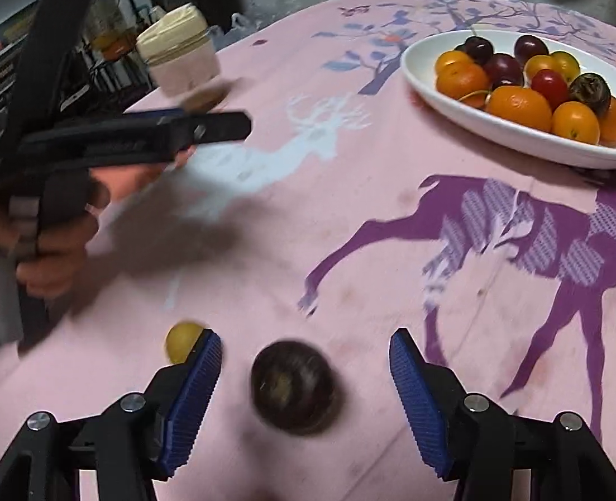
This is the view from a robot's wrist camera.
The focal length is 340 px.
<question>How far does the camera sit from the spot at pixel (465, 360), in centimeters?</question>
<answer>13.1</answer>
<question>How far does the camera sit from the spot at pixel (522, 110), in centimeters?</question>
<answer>17.0</answer>
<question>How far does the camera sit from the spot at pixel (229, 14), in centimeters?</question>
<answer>133.2</answer>
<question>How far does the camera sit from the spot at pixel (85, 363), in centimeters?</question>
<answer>16.9</answer>
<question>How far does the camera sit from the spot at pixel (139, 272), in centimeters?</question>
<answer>21.2</answer>
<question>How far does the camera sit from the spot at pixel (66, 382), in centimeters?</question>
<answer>16.1</answer>
